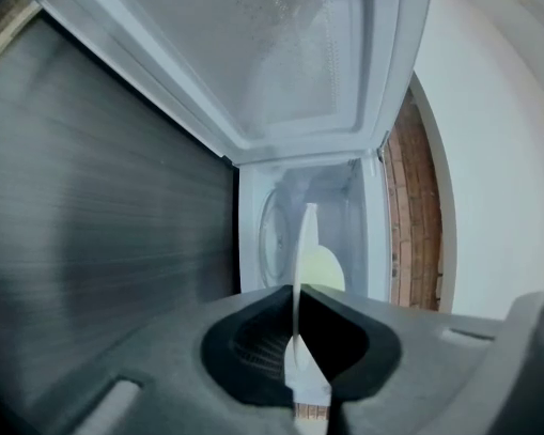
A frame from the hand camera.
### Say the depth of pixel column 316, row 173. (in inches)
14.9 inches from the camera.

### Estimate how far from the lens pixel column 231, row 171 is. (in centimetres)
About 29.0 centimetres.

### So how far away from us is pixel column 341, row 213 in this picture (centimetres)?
The depth is 46.4 centimetres.

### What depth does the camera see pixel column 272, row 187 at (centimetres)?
It's roughly 32.7 centimetres from the lens.

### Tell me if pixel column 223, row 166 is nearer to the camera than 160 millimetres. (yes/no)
No

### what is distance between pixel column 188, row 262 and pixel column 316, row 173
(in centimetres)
Straight line: 32.8 centimetres.

